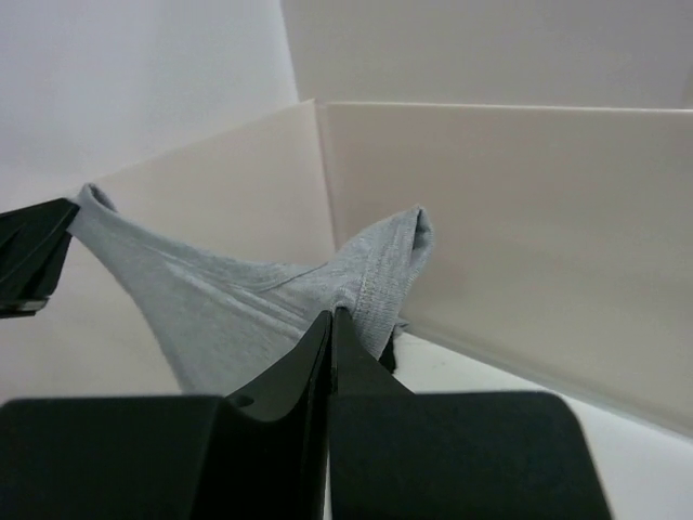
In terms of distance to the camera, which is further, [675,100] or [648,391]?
[648,391]

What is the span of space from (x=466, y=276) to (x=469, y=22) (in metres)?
0.479

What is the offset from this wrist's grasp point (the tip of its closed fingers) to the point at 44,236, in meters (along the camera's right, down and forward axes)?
(-0.215, -0.039, 0.156)

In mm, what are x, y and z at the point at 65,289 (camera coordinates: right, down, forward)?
(-440, 40, 656)

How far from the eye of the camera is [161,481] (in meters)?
0.030

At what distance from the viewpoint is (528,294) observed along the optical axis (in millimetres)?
825

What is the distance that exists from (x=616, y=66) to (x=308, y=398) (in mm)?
694

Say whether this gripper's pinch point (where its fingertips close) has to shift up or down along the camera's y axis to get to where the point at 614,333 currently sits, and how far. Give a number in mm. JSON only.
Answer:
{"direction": "down", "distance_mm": 104}

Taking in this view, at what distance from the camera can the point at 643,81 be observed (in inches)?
22.43

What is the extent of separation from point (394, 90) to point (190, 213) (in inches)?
17.95

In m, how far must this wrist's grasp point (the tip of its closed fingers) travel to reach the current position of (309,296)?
0.030

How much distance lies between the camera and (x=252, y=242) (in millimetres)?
941

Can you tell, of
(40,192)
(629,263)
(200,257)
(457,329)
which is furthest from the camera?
(457,329)

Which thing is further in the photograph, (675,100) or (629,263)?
(629,263)

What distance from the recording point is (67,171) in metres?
0.630

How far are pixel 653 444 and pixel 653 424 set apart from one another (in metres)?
0.047

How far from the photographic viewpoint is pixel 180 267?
250 mm

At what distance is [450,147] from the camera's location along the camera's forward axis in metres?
0.777

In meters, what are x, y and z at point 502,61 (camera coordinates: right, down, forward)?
(0.245, -0.321, 0.669)

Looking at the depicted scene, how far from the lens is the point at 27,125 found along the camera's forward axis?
1.895 feet

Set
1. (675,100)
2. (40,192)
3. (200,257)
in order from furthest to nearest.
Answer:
(40,192)
(675,100)
(200,257)

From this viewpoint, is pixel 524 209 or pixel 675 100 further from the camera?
pixel 524 209

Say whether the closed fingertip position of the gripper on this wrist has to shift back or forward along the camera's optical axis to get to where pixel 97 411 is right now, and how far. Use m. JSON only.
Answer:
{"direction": "back", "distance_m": 0.116}

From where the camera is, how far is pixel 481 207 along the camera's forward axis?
0.797m

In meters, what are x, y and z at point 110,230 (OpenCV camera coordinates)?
(-0.167, -0.024, 0.297)

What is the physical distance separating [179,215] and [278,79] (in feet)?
1.181

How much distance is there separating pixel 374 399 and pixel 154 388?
35.74 inches
